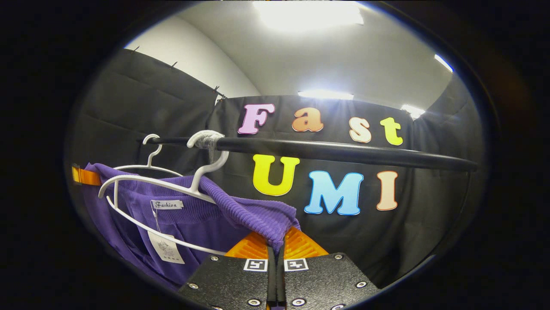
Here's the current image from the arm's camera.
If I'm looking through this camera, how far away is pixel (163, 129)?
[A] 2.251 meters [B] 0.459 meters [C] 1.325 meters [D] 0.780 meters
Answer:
D
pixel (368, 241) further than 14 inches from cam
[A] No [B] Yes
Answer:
B
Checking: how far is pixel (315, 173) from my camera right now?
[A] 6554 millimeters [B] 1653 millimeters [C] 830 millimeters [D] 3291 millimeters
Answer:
C
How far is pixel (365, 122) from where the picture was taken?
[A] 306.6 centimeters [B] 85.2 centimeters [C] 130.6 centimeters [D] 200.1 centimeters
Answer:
B
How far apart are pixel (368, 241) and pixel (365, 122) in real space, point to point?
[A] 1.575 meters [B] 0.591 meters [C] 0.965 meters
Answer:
C
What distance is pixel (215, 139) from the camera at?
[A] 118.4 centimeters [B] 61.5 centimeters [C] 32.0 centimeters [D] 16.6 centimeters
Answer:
D
